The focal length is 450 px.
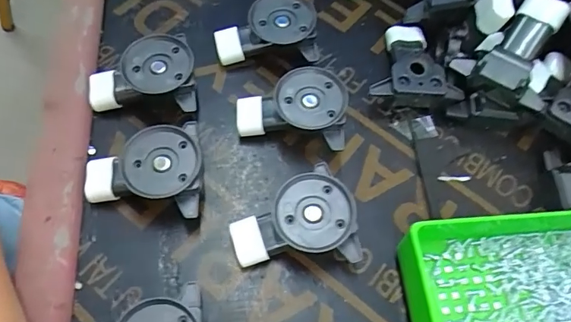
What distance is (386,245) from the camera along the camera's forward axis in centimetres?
25.9

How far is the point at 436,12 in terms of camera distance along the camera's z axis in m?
0.30

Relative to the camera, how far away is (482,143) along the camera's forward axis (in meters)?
0.29

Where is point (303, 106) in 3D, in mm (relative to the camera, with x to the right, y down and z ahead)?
(11, -33, 267)

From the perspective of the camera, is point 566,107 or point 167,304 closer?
point 167,304

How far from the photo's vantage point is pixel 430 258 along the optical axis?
0.24m

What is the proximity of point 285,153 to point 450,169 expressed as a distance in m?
0.11

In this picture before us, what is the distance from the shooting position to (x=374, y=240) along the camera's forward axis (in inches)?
10.24

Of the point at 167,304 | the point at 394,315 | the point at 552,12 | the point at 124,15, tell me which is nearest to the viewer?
the point at 167,304

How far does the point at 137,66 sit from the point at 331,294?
0.17 meters

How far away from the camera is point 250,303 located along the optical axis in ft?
0.79

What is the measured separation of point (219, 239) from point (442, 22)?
0.21m

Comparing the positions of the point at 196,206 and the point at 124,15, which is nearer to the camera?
the point at 196,206

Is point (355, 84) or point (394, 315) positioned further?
point (355, 84)

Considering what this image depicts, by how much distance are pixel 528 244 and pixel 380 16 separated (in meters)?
0.19

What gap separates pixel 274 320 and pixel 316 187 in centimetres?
7.5

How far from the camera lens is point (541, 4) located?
10.70 inches

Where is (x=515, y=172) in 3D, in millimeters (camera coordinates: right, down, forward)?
(147, 8, 284)

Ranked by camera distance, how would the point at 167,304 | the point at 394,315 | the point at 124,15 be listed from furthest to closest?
the point at 124,15, the point at 394,315, the point at 167,304

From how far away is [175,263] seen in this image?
0.810ft

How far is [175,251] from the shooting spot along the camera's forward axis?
0.25 metres

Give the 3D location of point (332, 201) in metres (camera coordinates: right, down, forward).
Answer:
(0.025, 0.022, 0.240)

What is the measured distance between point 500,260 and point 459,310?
0.04m
